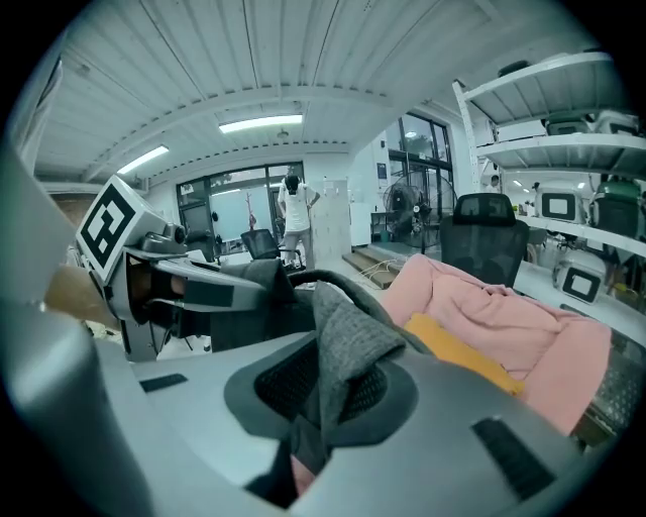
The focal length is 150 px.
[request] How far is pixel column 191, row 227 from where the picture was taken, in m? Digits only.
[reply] 3.42
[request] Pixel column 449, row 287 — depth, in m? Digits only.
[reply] 0.39
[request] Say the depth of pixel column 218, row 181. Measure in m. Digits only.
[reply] 3.34
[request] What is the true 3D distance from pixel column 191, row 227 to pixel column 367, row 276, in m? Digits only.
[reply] 4.72
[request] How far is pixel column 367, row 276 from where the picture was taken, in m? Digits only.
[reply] 2.51
